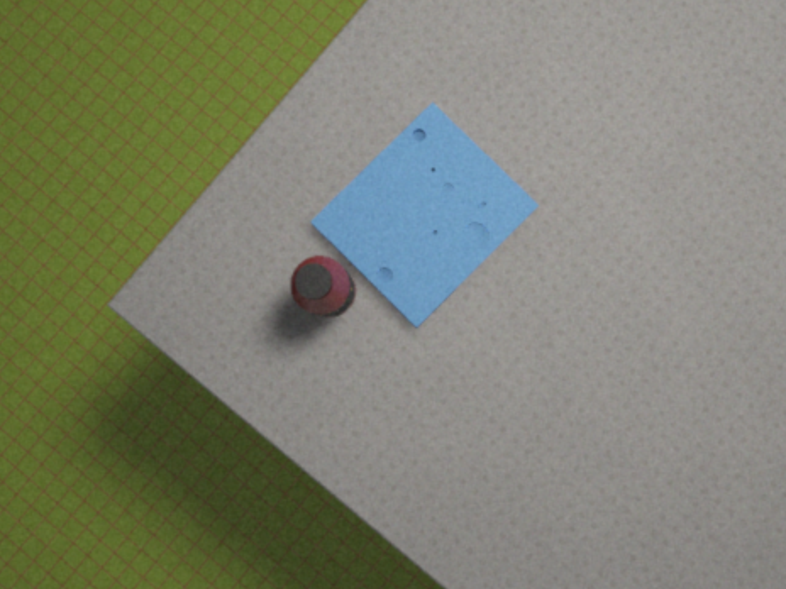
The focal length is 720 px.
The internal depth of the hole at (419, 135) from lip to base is 9mm.
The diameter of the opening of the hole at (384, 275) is 16mm.
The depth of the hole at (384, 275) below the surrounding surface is 7mm.
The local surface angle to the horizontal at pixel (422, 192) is 0 deg.
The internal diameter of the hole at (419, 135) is 13mm.
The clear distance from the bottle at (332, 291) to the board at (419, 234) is 9mm.
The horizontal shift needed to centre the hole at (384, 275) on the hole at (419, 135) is 144mm.
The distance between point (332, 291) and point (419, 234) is 129mm.
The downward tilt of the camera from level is 85 deg.
